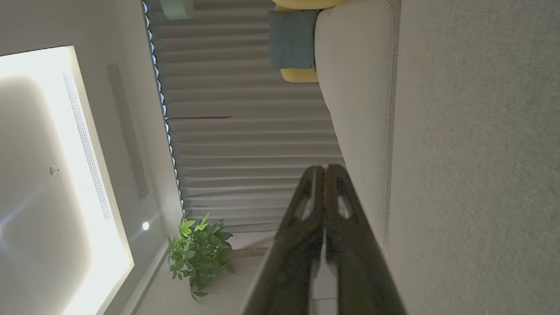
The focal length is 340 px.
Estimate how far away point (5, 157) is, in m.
2.37
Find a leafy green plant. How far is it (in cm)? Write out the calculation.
Pixel: (201, 252)
Edge pixels: (197, 221), (203, 295)
Size in pixels = √((203 − 197)² + (295 − 221)²) = 74 px
True size ≈ 77.2 cm
Distance = focal length × true size / size in pixels = 340 × 77.2 / 74 = 354.7 cm
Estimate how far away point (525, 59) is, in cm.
16.6
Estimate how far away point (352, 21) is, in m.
0.89
